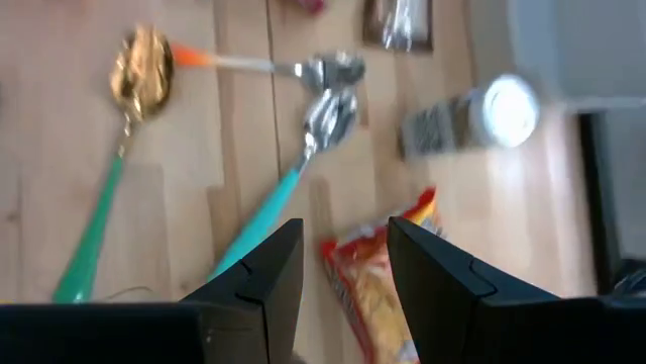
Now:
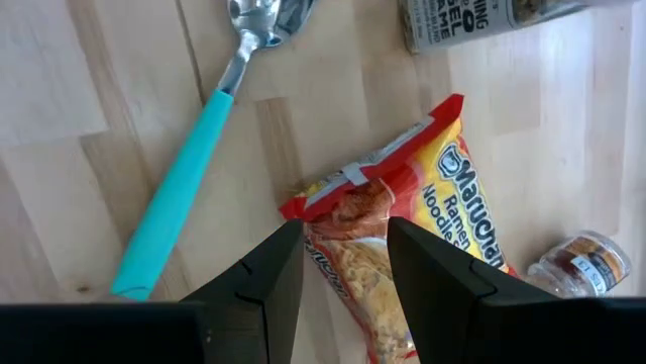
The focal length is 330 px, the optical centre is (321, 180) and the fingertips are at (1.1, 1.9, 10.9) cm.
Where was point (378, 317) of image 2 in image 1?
[378, 333]
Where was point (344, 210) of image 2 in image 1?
[360, 252]
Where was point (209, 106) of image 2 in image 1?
[284, 178]
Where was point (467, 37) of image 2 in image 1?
[441, 156]
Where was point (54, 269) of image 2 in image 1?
[171, 273]
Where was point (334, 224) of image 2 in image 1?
[353, 260]
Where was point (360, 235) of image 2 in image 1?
[370, 268]
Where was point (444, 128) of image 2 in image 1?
[424, 207]
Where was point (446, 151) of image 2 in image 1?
[425, 222]
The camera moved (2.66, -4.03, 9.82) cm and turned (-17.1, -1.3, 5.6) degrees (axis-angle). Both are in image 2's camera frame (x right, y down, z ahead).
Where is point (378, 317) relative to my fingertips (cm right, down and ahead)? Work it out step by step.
Match in image 1: (378, 333)
Lens distortion: small
Corrected for the turn = (378, 333) rotated by (17.1, 1.3, -5.6) degrees = (390, 220)
Parallax in y = 220 - 317 = -97 px
Pixels from centre = 220 - 180 = 40 px
Depth = (focal length · move down - pixels from centre · move ahead) / parallax = (330 · (-4.03) - 40 · 9.82) / (-97) = (-1329.9 - 392.8) / (-97) = -1722.7 / (-97) = 17.8 cm
Right of the camera = (x - centre x) · depth / focal length = (378 - 321) · 17.8 / 330 = 3.1 cm
Down from the camera = (y - centre y) · depth / focal length = (317 - 180) · 17.8 / 330 = 7.4 cm
From the fingertips = (right, down, depth) - fingertips = (3.1, 7.4, 17.8) - (1.1, 1.9, 10.9) = (2.0, 5.5, 6.9) cm
Between the fingers? no
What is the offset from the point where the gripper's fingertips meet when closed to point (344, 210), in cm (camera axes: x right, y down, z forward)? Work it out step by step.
Match in image 1: (360, 252)
Lens distortion: small
Corrected for the turn = (360, 252) rotated by (17.1, 1.3, -5.6) degrees = (369, 148)
Parallax in y = 148 - 210 = -62 px
Pixels from centre = 148 - 180 = -32 px
Depth = (focal length · move down - pixels from centre · move ahead) / parallax = (330 · (-4.03) - (-32) · 9.82) / (-62) = (-1329.9 - (-314.24)) / (-62) = -1015.66 / (-62) = 16.4 cm
Right of the camera = (x - centre x) · depth / focal length = (344 - 321) · 16.4 / 330 = 1.1 cm
Down from the camera = (y - centre y) · depth / focal length = (210 - 180) · 16.4 / 330 = 1.5 cm
From the fingertips = (right, down, depth) - fingertips = (1.1, 1.5, 16.4) - (1.1, 1.9, 10.9) = (0.0, -0.4, 5.5) cm
Between the fingers? no
